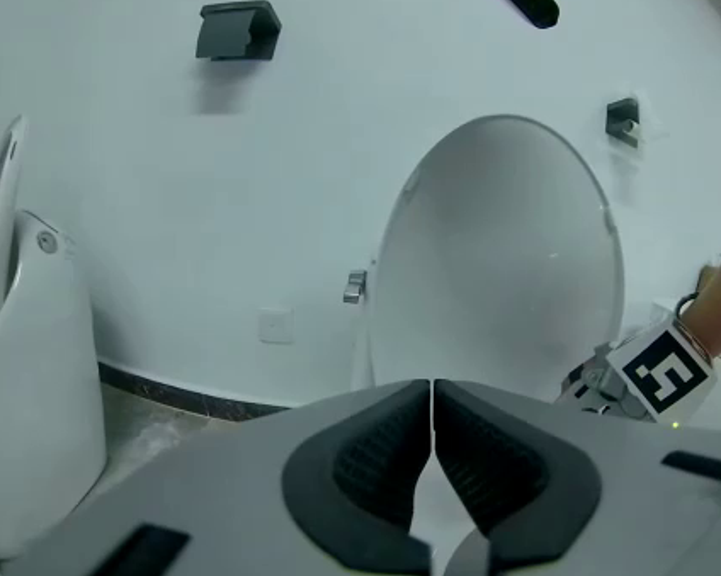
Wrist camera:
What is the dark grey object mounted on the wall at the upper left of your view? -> It looks like a toilet paper holder with a cover flap.
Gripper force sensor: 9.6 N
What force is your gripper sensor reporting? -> My gripper force sensor is reporting 9.6 N.
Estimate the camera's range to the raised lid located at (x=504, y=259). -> Approximately 289 millimetres.
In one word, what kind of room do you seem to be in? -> Bathroom
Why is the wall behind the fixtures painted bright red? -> The wall isn't red; it is a pale, whitish colour.
